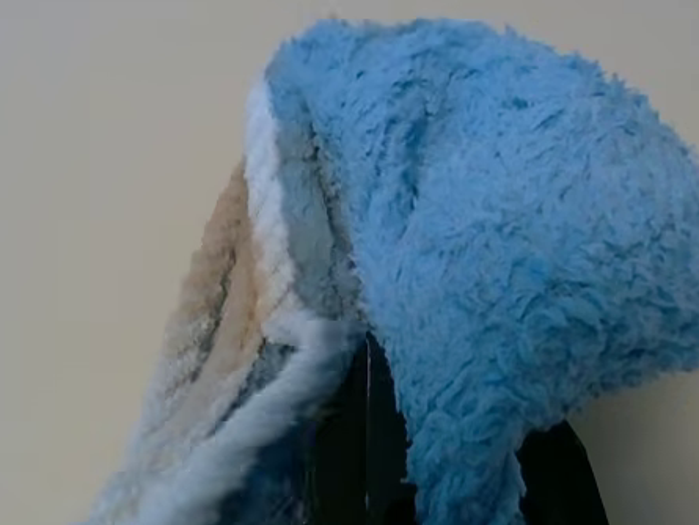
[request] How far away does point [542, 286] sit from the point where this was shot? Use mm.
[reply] 80
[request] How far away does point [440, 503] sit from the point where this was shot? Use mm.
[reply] 76
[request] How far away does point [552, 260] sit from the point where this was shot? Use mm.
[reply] 81
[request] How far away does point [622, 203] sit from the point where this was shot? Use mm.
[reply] 81
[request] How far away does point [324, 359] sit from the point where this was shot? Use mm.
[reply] 99
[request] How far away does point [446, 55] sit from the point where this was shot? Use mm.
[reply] 99
